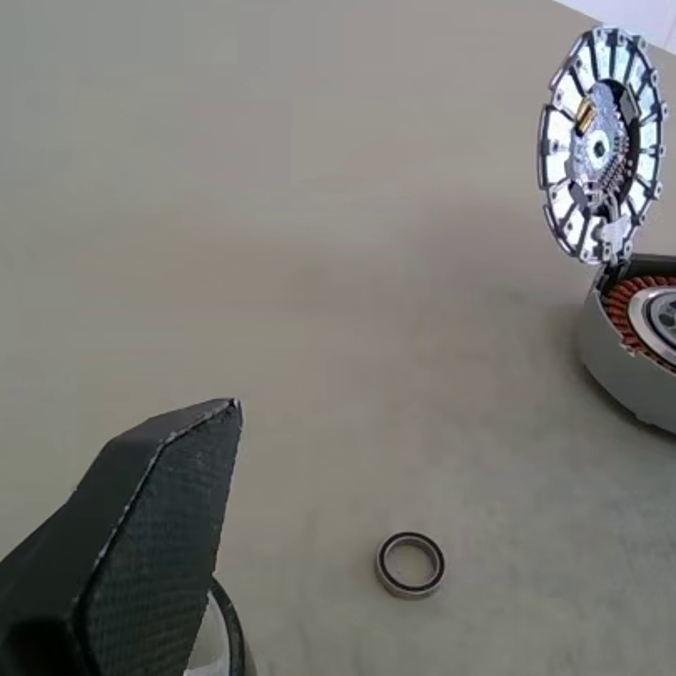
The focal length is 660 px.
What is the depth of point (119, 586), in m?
0.062
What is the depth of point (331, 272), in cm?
28.5
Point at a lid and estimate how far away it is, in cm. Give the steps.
Location: (603, 116)
Endpoints: (591, 263), (611, 28)
Size in pixels = sqrt((611 - 591)^2 + (263 - 28)^2) = 236 px
Actual size: about 8.8 cm
Distance from the camera = focal length * actual size / size in pixels = 660 * 8.8 / 236 = 24.6 cm
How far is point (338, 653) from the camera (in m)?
0.167
